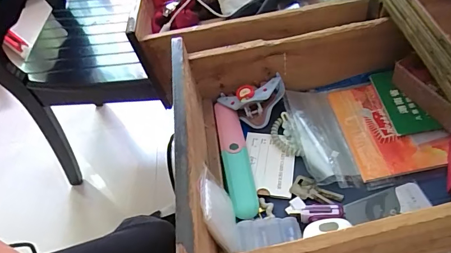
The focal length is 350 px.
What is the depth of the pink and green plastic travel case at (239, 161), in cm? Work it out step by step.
Edge pixels: (222, 105), (248, 219)
True size ≈ 13.7 cm
Size in pixels = √((248 - 222)² + (219 - 105)²) = 117 px
Depth = focal length · true size / size in pixels = 350 · 13.7 / 117 = 41.0 cm
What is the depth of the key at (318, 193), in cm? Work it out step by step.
Edge pixels: (295, 178), (340, 202)
True size ≈ 5.6 cm
Size in pixels = √((340 - 295)² + (202 - 178)²) = 51 px
Depth = focal length · true size / size in pixels = 350 · 5.6 / 51 = 38.4 cm
